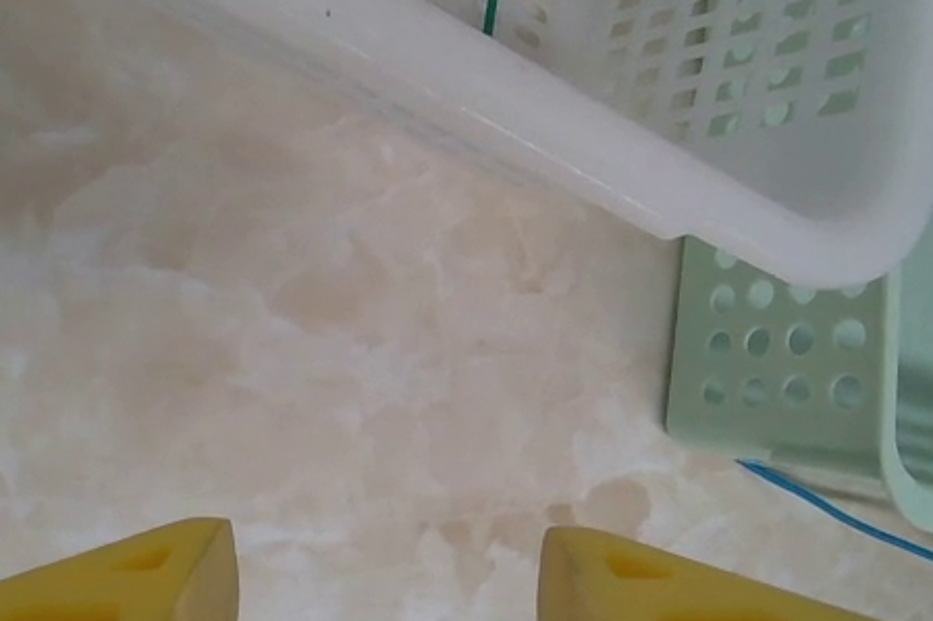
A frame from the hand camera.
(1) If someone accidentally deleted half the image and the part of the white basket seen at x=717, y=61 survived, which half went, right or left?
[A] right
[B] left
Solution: B
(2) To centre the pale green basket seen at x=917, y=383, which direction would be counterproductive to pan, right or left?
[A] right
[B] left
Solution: B
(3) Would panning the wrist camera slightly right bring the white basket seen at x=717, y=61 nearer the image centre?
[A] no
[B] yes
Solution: B
